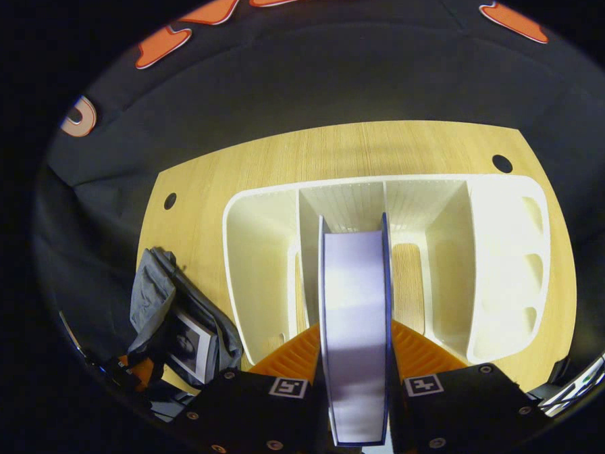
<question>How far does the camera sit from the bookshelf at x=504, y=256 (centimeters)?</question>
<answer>13.1 centimeters</answer>
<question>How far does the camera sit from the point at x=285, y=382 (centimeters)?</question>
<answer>6.8 centimeters</answer>
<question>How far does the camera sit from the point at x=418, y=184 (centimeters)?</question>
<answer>17.0 centimeters</answer>
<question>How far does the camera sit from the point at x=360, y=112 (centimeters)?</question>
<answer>38.5 centimeters</answer>
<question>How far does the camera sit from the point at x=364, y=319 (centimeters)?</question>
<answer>10.5 centimeters</answer>
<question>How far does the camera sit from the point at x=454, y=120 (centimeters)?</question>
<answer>34.4 centimeters</answer>
